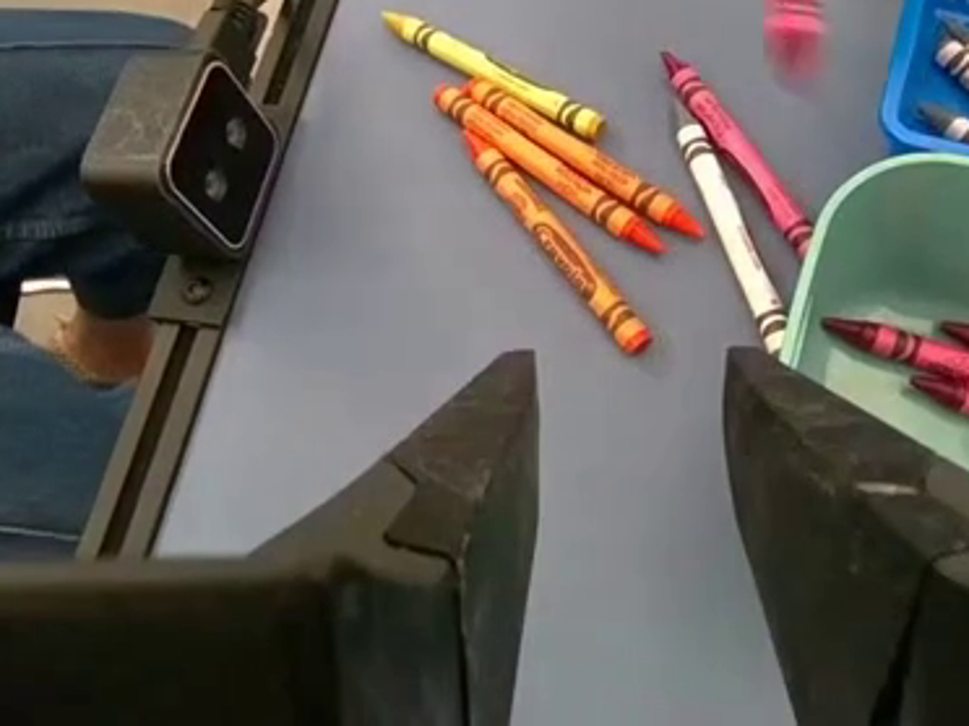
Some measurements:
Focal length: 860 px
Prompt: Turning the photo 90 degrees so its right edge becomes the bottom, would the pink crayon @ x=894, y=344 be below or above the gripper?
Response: Below.

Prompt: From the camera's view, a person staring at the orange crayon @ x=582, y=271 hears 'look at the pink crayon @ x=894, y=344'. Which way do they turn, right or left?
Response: Right.

